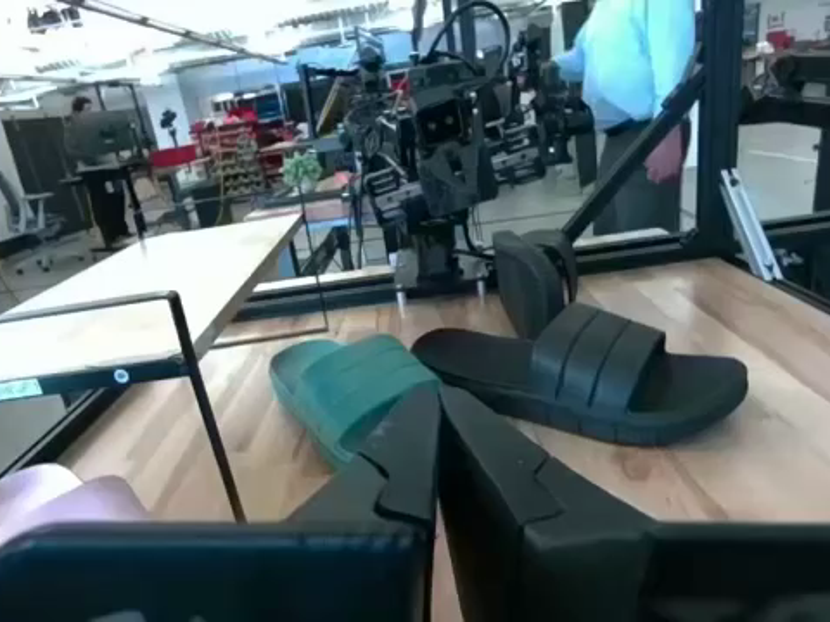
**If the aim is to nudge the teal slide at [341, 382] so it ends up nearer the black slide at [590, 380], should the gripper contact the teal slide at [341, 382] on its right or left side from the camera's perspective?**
Left.

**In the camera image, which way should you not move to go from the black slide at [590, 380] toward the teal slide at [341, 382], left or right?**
Right.

